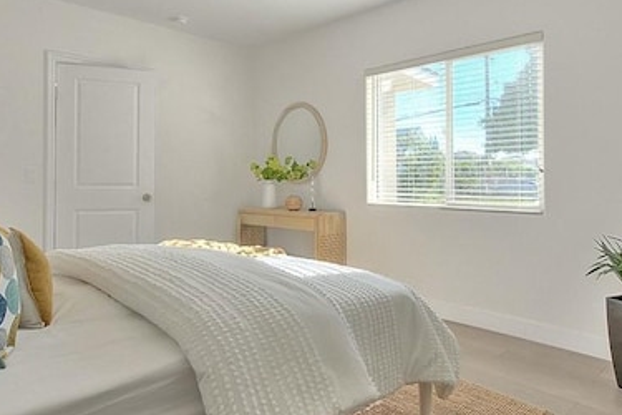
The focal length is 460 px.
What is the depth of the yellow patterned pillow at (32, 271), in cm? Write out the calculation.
Edge pixels: (25, 234), (43, 327)
Physical size ~ 29.3 cm
Size in the image = sqrt((43 - 25)**2 + (327 - 234)**2) = 95 px
Distance = focal length * physical size / size in the image = 460 * 29.3 / 95 = 141.9 cm
